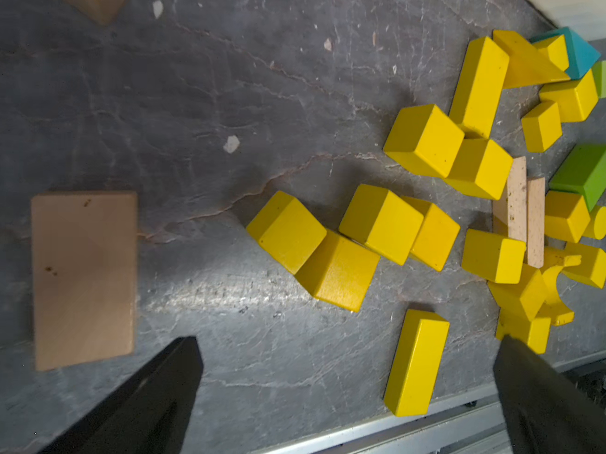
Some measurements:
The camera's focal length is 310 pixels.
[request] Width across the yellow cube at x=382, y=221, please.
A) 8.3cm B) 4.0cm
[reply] B)
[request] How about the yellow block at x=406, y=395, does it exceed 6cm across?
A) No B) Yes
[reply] A)
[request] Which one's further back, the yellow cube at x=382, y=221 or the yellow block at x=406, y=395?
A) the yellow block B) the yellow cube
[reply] A)
